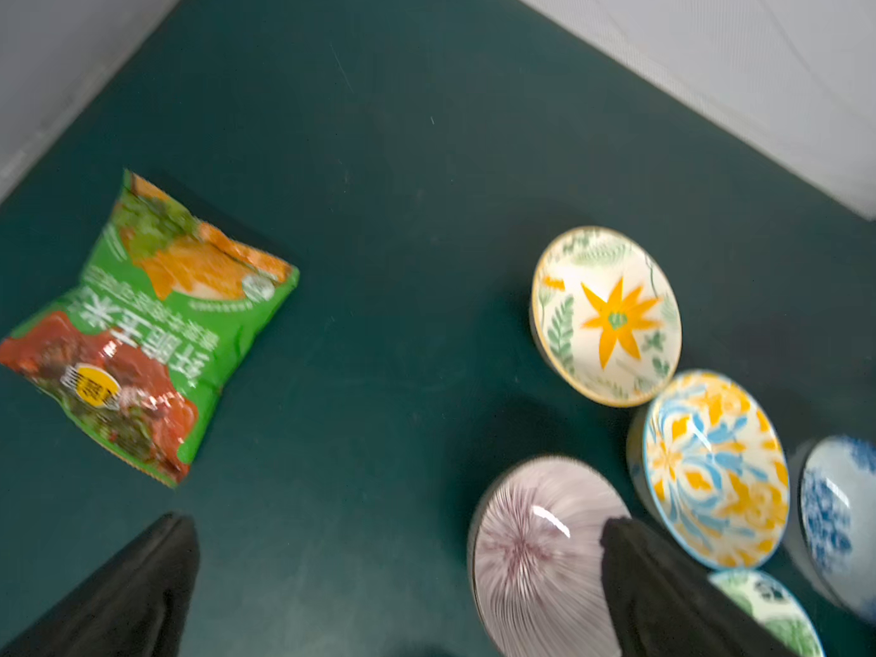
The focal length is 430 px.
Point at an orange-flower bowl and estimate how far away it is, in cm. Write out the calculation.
Location: (703, 449)
Endpoints: (663, 522), (770, 422)
Apparent size = sqrt((770 - 663)**2 + (522 - 422)**2) = 146 px
True size ~ 10.6 cm
Distance = focal length * true size / apparent size = 430 * 10.6 / 146 = 31.2 cm
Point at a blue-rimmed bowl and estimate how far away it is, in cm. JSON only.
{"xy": [859, 512], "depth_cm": 32.5}
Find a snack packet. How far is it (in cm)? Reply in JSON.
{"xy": [137, 346], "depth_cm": 24.5}
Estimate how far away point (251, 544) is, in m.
0.266
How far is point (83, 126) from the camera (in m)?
0.316
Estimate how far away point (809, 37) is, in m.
0.395
